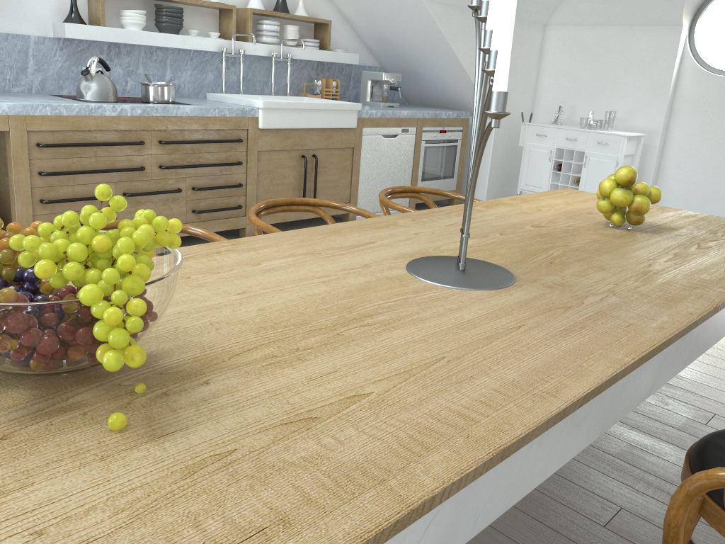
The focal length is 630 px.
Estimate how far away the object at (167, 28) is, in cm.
470.2
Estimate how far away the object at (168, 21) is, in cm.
469.4
